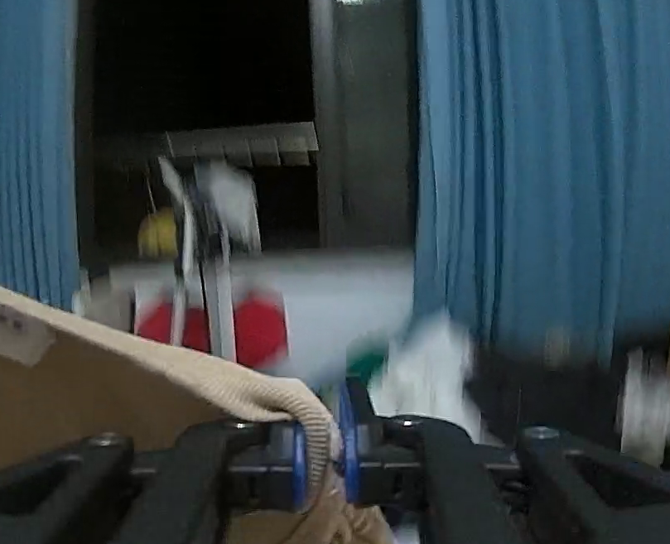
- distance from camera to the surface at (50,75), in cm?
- 186.1 cm
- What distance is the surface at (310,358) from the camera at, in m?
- 2.000 m
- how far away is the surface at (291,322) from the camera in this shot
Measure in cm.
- 199.9 cm
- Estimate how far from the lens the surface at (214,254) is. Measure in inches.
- 55.3 in
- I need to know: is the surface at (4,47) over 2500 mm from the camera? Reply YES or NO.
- NO
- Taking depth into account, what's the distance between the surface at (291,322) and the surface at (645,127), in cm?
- 132.1 cm
